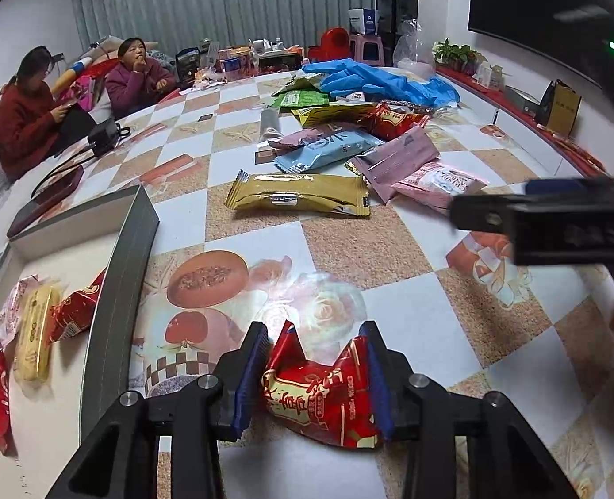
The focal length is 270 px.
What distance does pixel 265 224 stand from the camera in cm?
17.8

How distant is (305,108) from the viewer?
0.304 m

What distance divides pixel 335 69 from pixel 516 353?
0.390m

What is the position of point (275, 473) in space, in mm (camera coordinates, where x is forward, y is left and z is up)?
(83, 14, -92)

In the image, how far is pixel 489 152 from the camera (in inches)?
9.27

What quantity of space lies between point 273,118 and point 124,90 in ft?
5.091

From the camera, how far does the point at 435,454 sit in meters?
0.044

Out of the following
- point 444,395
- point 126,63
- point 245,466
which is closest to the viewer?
point 444,395

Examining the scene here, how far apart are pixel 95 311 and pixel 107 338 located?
0.015 meters

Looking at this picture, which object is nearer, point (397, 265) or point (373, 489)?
point (373, 489)

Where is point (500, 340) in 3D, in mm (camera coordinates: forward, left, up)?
(112, -104, -47)

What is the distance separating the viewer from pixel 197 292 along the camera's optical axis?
0.477 feet

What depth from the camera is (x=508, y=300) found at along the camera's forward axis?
126mm

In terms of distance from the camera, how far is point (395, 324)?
12.6 centimetres

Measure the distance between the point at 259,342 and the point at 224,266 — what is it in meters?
0.068

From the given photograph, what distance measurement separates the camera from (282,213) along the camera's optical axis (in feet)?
0.601

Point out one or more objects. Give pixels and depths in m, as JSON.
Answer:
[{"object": "grey-walled box", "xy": [128, 252], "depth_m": 0.139}, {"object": "crinkly red foil snack packet", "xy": [319, 398], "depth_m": 0.087}]

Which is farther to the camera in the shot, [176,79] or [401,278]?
[176,79]
